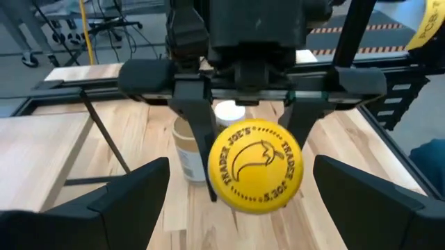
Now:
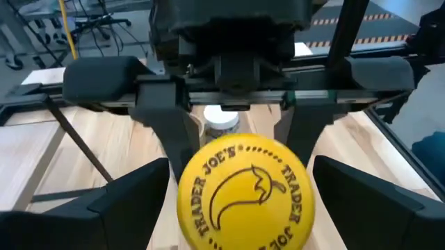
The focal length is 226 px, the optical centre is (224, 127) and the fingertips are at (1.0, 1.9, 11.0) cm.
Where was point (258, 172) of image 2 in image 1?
[265, 144]
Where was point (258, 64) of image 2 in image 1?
[267, 70]
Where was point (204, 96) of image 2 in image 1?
[223, 92]
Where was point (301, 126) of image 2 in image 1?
[298, 119]
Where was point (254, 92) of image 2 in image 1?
[263, 90]
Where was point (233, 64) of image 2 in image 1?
[249, 69]
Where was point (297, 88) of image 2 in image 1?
[297, 89]
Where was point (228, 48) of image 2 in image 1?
[246, 57]
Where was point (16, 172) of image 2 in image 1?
[54, 155]
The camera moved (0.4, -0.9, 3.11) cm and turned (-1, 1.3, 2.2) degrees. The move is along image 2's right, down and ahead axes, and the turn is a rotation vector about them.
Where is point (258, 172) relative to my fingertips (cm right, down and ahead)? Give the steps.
Match in image 1: (265, 144)
Lens distortion: small
Without the rotation = (265, 144) rotated by (1, -1.3, -2.2) degrees = (260, 139)
Parallax in y = 139 - 172 = -33 px
Pixels from centre = 139 - 127 = 12 px
Depth = (focal length · move down - pixels from centre · move ahead) / parallax = (226 · (-0.9) - 12 · 3.11) / (-33) = (-203.4 - 37.32) / (-33) = -240.72 / (-33) = 7.3 cm
Right of the camera = (x - centre x) · depth / focal length = (258 - 224) · 7.3 / 226 = 1.1 cm
Down from the camera = (y - centre y) · depth / focal length = (172 - 127) · 7.3 / 226 = 1.5 cm
From the fingertips = (right, down, depth) - fingertips = (1.1, 1.5, 7.3) - (1.0, 1.9, 11.0) = (0.1, -0.4, -3.7) cm
If I closed now, would that point be between the fingertips? maybe
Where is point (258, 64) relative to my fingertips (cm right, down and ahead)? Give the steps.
Match in image 1: (267, 70)
Lens distortion: small
Without the rotation = (267, 70) rotated by (1, -1.3, -2.2) degrees = (260, 65)
Parallax in x = 260 - 258 = 2 px, too small to triangulate
Estimated depth ≈ 11.3 cm
Right of the camera = (x - centre x) · depth / focal length = (258 - 224) · 11.3 / 226 = 1.7 cm
Down from the camera = (y - centre y) · depth / focal length = (64 - 127) · 11.3 / 226 = -3.2 cm
From the fingertips = (right, down, depth) - fingertips = (1.7, -3.2, 11.3) - (1.0, 1.9, 11.0) = (0.7, -5.1, 0.3) cm
If I closed now, would that point be between the fingertips? no
